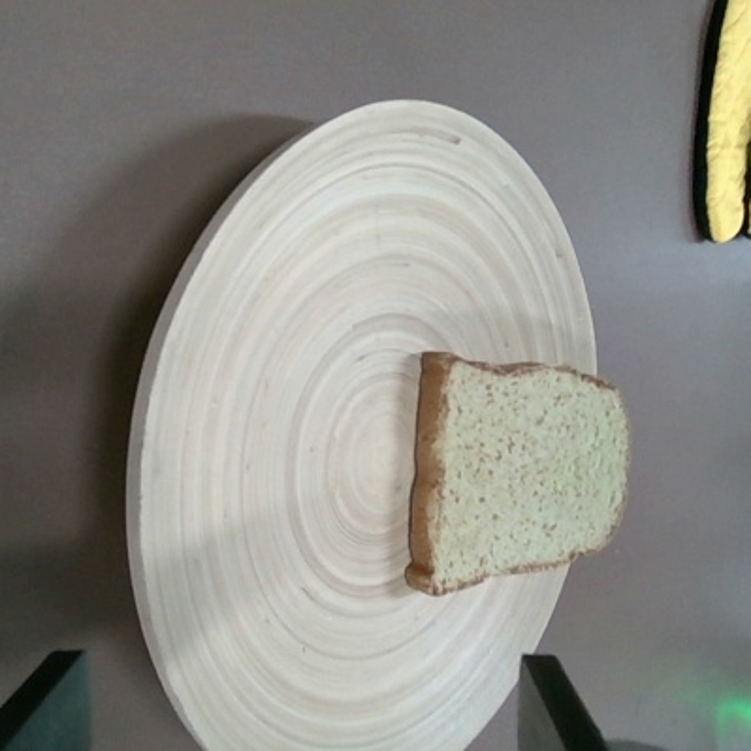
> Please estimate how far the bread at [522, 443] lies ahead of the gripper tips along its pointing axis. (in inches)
Approx. 8.6 in.
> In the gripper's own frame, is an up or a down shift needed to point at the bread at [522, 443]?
Up.
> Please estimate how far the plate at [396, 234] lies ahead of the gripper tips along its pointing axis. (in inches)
Approx. 6.6 in.
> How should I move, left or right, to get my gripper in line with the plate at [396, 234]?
Right.
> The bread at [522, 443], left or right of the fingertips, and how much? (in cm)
Right 9.9 cm.
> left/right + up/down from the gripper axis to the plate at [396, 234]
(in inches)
Right 1.2 in, up 5.1 in.
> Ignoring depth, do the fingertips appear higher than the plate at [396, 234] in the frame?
No.
